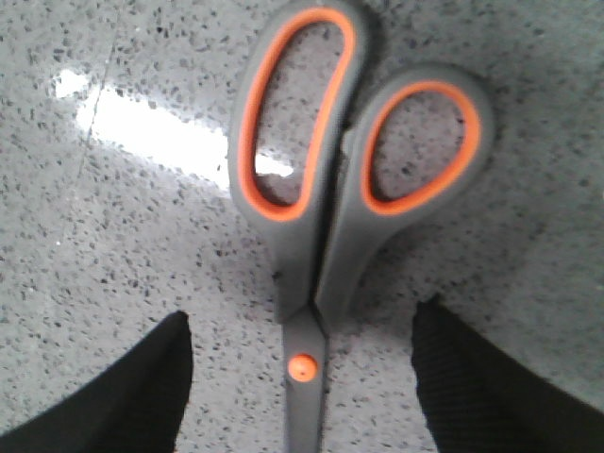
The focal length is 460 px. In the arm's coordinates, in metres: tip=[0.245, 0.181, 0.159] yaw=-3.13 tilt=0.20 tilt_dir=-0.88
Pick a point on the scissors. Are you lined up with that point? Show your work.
Scissors: pixel (326, 203)
Spot straight below the gripper: (321, 286)
Gap right in the picture ≈ 0.002 m
Gap up in the picture ≈ 0.029 m
Picture right, in the arm's axes = (cos(yaw), sin(yaw)) = (cos(-3.13), sin(-3.13)) = (-1.000, -0.012)
Picture up, in the arm's axes = (-sin(yaw), cos(yaw)) = (0.012, -1.000)
Move = gap right × picture right + gap up × picture up = 0.002 × (-1.000, -0.012) + 0.029 × (0.012, -1.000) = (-0.002, -0.029) m
Target = tip + move = (0.245, 0.181) + (-0.002, -0.029) = (0.243, 0.152) m
Distance to move = √((-0.002)² + (-0.029)²) = 0.029 m
Lined up (within 0.02 m)? 0.029 ≥ 0.02, so no
